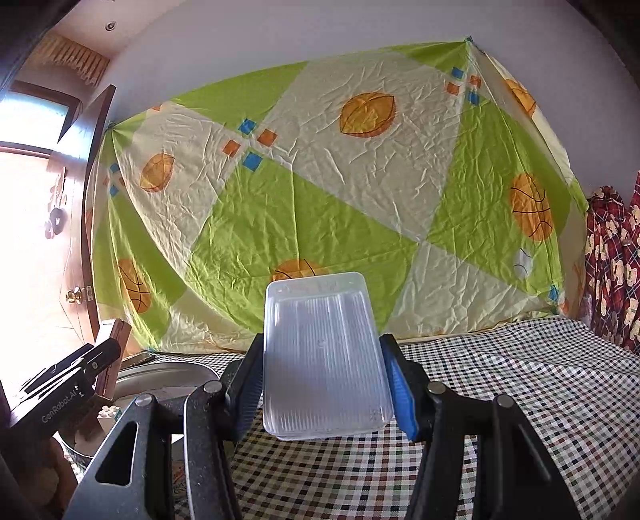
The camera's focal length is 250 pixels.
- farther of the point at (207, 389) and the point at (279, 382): the point at (279, 382)
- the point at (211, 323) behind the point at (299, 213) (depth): 73 millimetres
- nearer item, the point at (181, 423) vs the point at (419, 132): the point at (181, 423)
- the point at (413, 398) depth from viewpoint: 70 millimetres
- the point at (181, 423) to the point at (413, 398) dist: 77 millimetres
